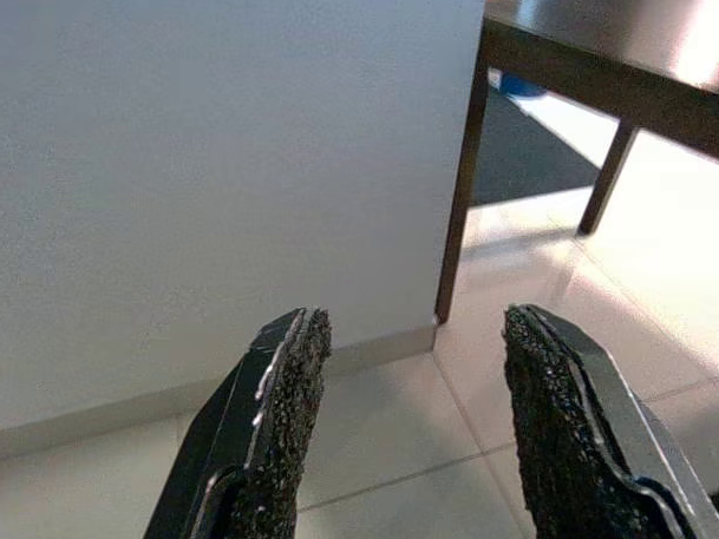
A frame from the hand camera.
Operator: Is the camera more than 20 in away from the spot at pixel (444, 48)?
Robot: Yep.
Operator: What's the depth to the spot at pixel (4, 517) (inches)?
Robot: 32.6 in, roughly.
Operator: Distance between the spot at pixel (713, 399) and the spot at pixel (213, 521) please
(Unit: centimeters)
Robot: It's about 116.6 cm.
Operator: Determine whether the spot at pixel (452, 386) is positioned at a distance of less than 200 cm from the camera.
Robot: Yep.
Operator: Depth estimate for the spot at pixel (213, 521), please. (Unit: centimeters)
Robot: It's about 6.1 cm away.
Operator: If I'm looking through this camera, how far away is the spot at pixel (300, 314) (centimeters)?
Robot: Somewhere near 10.4 cm.
